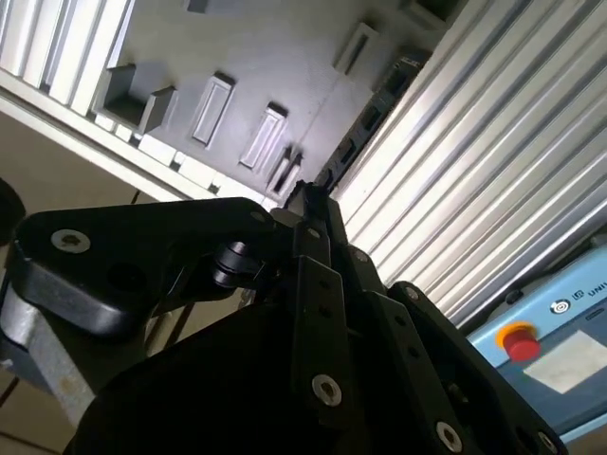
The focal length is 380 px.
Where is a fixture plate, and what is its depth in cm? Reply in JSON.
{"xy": [285, 56], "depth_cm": 28.2}
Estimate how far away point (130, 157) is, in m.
0.335
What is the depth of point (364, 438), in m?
0.064
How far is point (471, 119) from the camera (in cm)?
30.5
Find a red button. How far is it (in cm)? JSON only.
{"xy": [519, 341], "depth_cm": 33.9}
